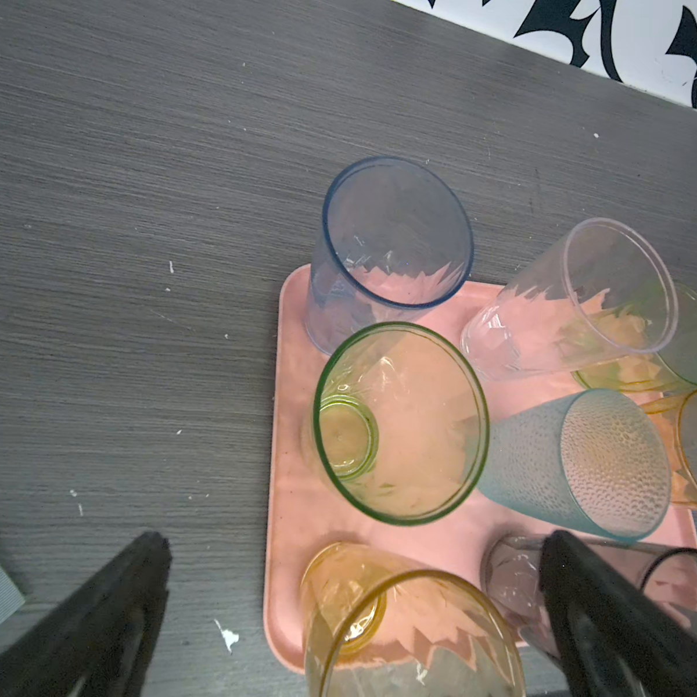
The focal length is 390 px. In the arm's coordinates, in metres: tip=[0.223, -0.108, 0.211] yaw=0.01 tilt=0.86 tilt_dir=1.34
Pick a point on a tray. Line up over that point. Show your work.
Tray: pixel (312, 518)
Where the gripper would land: (272, 514)
Error right in the picture ≈ 0.028 m
Error up in the picture ≈ -0.004 m
Picture right, in the arm's axes = (cos(yaw), sin(yaw)) = (cos(0.01), sin(0.01)) = (1.000, 0.010)
Picture up, in the arm's axes = (-sin(yaw), cos(yaw)) = (-0.010, 1.000)
Move = error right · picture right + error up · picture up = 0.028 · (1.000, 0.010) + (-0.004) · (-0.010, 1.000) = (0.028, -0.004) m
Goal = tip + move = (0.223, -0.108) + (0.028, -0.004) = (0.251, -0.112) m
Distance to move = √(0.028² + (-0.004)²) = 0.028 m
Lined up to begin with (within 0.02 m)? 0.028 ≥ 0.02, so no
